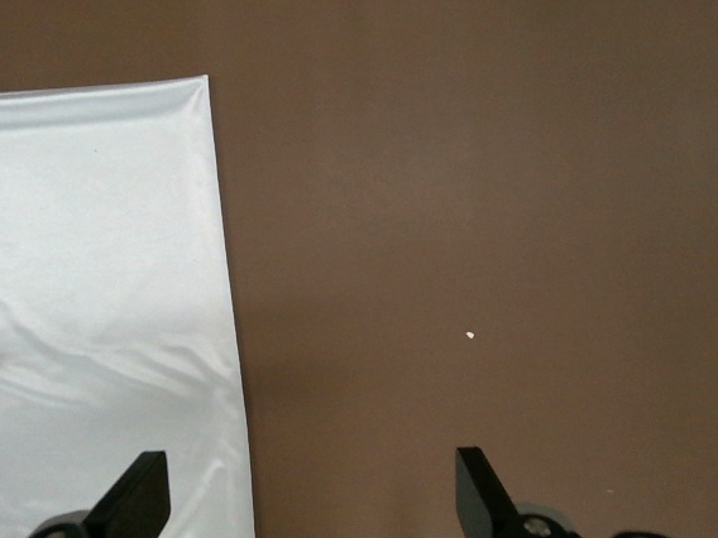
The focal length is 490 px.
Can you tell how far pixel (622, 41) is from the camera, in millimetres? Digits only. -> 624
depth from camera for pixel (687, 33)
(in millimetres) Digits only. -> 628
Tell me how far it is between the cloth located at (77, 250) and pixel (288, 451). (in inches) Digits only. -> 14.8
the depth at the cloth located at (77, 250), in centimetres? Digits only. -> 60.7
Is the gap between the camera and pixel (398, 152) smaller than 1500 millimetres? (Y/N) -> Y
